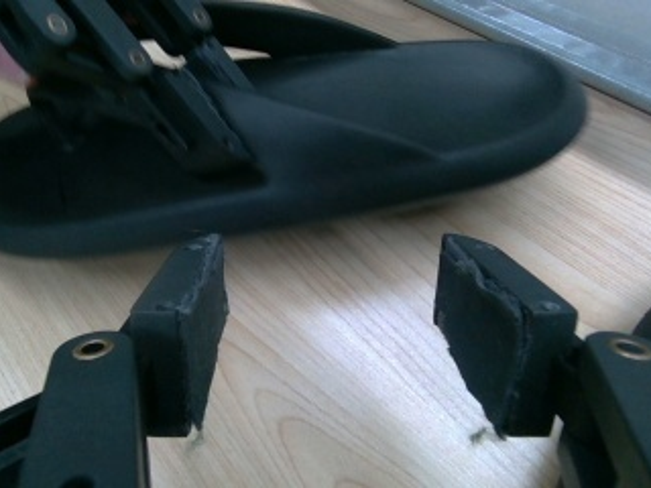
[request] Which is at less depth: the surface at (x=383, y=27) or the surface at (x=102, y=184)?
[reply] The surface at (x=102, y=184)
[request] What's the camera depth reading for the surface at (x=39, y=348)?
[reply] 7.5 inches
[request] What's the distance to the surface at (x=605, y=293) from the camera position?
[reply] 7.3 inches
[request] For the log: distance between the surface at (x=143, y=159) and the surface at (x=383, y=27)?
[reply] 7.2 inches
